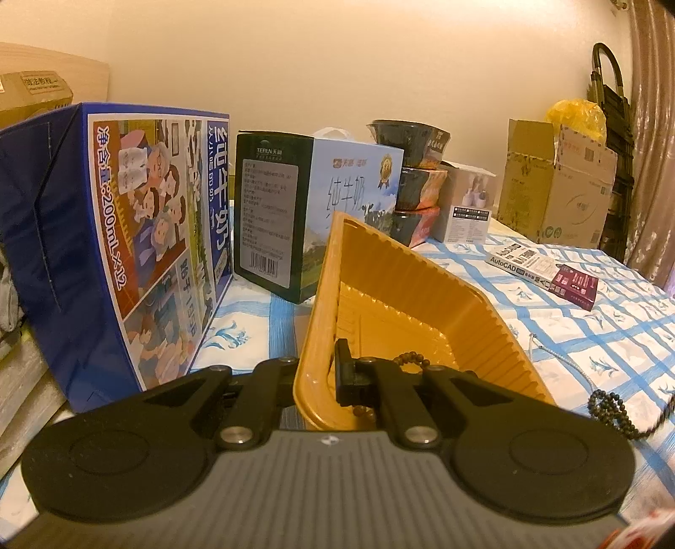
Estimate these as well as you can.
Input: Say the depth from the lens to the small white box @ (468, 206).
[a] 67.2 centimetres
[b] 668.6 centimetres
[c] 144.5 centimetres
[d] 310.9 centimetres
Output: [a]
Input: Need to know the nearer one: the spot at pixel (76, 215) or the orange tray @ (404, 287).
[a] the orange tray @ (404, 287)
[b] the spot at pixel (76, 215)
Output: [b]
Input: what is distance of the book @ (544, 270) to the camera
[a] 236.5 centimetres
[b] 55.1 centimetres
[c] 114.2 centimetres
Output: [b]
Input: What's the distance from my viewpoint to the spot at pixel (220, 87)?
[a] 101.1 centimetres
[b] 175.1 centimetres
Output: [a]
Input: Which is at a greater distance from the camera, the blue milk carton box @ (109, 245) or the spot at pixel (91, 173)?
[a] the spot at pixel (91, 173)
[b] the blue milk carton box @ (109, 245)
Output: [b]
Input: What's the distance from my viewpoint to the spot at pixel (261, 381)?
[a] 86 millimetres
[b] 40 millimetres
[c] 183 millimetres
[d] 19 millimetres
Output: [a]
